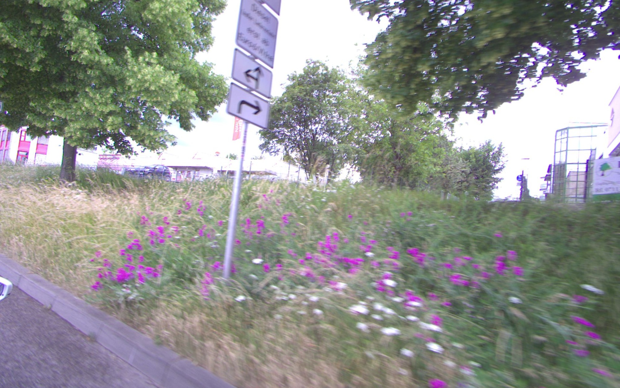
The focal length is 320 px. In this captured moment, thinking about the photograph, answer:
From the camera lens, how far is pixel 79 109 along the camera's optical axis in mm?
8445

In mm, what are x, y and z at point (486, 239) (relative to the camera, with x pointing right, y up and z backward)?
(2760, -558, -5026)

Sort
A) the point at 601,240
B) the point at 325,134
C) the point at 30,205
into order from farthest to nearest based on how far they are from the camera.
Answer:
the point at 325,134 > the point at 30,205 > the point at 601,240

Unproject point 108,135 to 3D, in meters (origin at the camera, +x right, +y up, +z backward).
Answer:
(-5.84, 1.86, -9.19)

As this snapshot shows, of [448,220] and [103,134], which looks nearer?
[448,220]

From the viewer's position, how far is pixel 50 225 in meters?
4.68

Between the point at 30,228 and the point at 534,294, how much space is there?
7083 millimetres

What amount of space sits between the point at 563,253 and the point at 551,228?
3.23ft

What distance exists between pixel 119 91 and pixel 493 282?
9666 millimetres

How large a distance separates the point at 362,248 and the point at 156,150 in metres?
7.07

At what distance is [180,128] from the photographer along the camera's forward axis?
562 inches

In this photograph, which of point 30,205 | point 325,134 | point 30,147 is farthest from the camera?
point 30,147

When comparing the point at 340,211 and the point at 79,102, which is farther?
the point at 79,102

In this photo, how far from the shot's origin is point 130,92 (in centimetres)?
866

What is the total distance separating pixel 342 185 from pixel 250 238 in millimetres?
4033

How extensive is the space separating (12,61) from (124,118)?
2.80 m

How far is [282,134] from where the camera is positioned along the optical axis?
15173 mm

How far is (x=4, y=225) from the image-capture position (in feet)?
17.5

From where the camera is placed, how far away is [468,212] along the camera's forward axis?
20.6ft

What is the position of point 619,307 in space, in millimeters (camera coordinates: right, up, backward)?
(3391, -1111, -3502)

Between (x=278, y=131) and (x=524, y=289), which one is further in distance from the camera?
(x=278, y=131)

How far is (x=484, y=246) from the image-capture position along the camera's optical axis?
4.40 m

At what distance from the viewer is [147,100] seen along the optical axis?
26.6 ft
